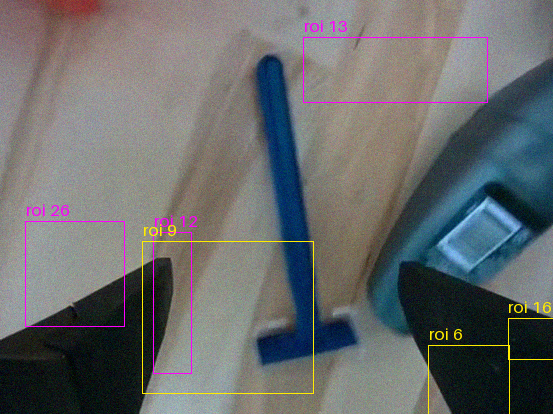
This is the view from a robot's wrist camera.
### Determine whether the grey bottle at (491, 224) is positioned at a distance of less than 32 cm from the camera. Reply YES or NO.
YES.

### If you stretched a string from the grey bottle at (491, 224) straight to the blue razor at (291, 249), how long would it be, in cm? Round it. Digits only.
7

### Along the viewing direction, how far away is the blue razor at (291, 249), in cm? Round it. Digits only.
15

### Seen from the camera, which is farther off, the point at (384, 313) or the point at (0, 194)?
point at (384, 313)

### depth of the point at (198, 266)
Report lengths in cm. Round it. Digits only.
15

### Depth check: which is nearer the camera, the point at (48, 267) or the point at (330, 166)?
point at (48, 267)

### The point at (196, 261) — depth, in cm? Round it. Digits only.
15

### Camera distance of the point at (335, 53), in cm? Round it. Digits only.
16

